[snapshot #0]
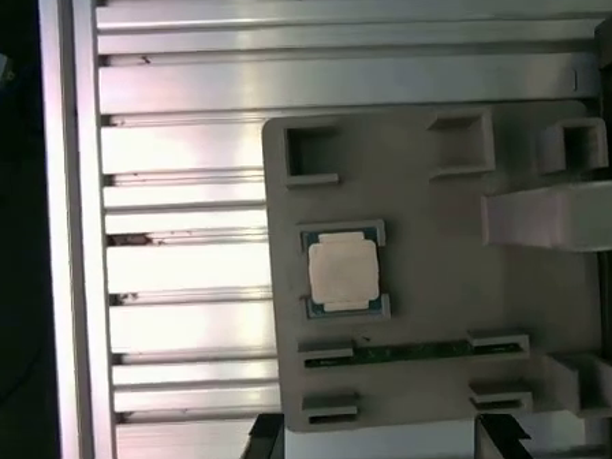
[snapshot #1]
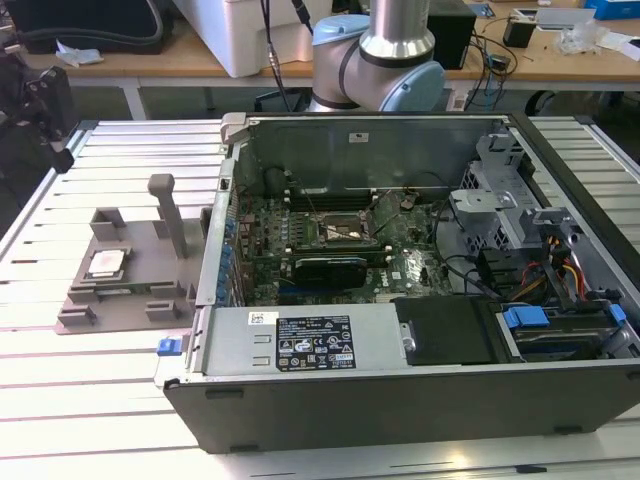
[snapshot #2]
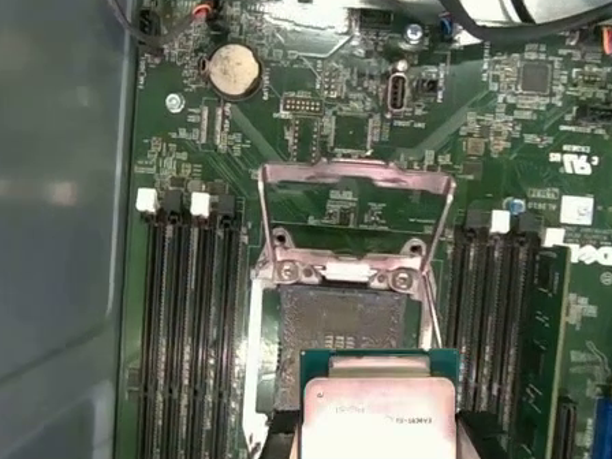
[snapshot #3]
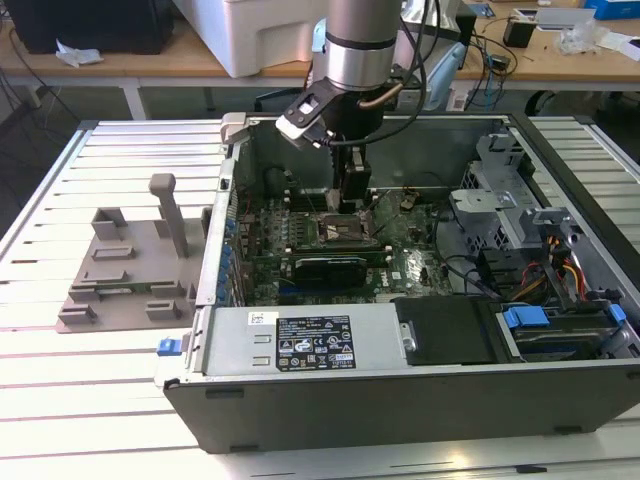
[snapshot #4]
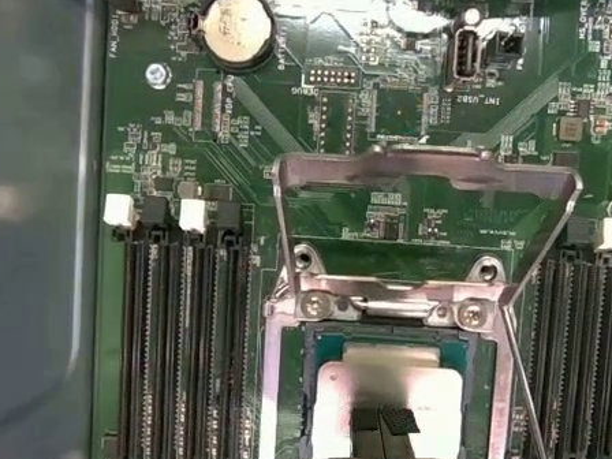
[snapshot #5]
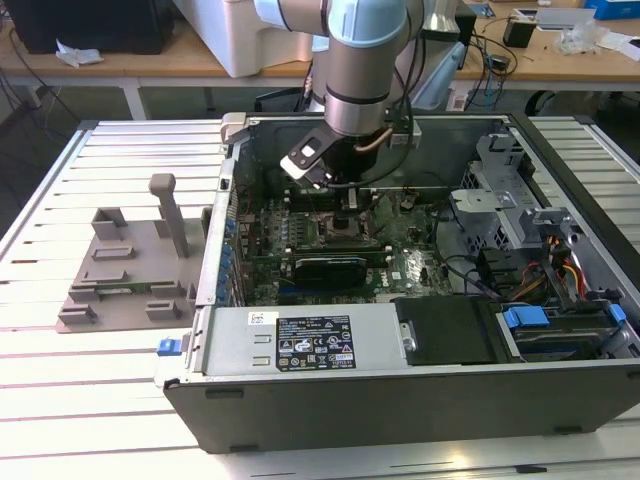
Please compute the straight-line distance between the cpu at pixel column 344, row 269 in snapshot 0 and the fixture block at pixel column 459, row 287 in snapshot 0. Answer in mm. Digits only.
79
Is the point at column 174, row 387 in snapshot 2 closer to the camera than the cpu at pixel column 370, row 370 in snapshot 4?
Nope.
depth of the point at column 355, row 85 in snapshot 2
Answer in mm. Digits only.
222
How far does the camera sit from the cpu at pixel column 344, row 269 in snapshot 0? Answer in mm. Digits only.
341
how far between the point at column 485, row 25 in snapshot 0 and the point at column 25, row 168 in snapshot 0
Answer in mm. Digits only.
1072
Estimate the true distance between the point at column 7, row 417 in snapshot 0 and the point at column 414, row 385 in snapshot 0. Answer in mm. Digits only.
1127
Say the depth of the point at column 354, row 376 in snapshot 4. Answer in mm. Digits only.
161
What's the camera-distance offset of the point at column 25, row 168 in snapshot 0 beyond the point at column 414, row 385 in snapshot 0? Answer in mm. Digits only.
808
